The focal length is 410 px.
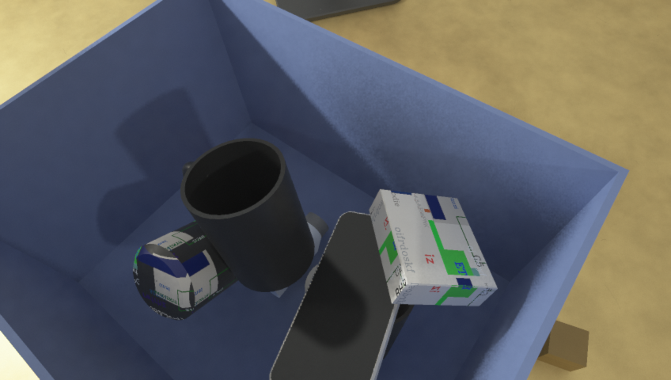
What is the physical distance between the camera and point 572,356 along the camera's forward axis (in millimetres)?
372

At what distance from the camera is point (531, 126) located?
0.28 meters

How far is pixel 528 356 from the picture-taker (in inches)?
8.00

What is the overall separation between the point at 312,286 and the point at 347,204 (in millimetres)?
177

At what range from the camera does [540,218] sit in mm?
334

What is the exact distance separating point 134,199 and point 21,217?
0.379 feet

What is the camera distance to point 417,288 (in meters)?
0.27

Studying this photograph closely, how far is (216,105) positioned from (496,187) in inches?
13.42

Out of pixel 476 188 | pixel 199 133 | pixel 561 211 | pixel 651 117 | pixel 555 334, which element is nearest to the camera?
pixel 561 211

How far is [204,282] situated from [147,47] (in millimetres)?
231

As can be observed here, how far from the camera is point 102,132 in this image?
1.290 ft

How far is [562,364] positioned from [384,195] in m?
0.25

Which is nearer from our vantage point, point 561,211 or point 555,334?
point 561,211

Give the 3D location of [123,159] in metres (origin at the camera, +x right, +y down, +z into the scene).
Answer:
(-0.225, -0.032, 0.429)

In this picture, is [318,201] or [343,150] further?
[318,201]

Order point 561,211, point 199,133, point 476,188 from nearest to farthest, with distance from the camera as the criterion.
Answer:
1. point 561,211
2. point 476,188
3. point 199,133

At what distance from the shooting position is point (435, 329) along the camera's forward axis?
420mm

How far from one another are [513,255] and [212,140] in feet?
1.25

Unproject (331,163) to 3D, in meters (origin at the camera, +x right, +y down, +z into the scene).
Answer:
(-0.005, -0.033, 0.509)

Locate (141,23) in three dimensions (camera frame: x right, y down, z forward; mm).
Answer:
(-176, -151, 368)

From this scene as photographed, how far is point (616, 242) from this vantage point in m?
0.46

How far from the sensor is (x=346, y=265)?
34.1 cm

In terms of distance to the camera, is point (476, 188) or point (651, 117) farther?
point (651, 117)
